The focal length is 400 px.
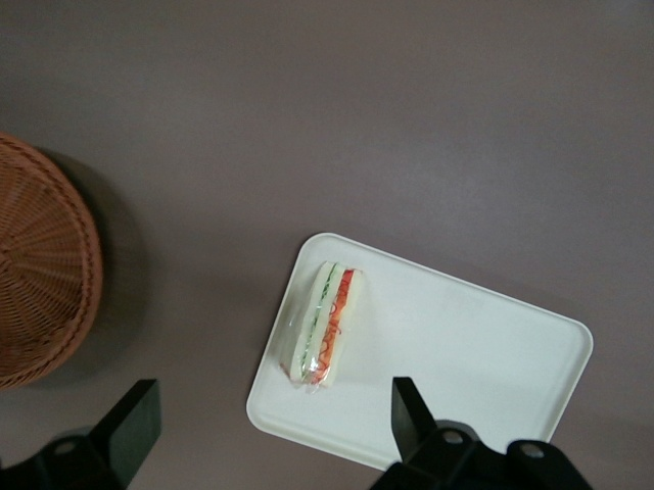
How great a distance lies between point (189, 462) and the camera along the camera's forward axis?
1.702 feet

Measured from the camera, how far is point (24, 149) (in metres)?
0.409

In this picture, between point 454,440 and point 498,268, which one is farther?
point 498,268

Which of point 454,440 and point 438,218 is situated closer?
point 454,440

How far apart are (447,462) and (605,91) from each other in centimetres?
51.9

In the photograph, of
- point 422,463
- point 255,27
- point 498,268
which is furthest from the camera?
point 498,268

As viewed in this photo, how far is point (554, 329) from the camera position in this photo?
19.28 inches

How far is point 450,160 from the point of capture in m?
0.465

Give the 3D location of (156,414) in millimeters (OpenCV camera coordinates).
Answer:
(-62, 59, 141)

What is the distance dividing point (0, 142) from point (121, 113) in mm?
119

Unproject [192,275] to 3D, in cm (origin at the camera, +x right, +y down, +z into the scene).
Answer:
(-16.8, 3.0, 48.4)

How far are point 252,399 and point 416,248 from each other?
0.279 metres

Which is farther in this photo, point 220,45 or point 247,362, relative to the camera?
point 247,362

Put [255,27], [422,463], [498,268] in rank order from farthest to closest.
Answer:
1. [498,268]
2. [255,27]
3. [422,463]

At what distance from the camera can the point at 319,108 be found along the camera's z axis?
458mm

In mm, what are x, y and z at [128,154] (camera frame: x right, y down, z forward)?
(-237, -113, 463)

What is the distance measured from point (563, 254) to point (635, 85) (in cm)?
20.7

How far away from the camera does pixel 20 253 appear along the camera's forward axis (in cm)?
46.1

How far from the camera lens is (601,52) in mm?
449

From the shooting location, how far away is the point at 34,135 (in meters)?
0.460

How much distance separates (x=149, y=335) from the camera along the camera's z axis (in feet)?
1.622

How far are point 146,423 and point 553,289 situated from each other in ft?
1.601

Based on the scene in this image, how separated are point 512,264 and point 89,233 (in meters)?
0.483
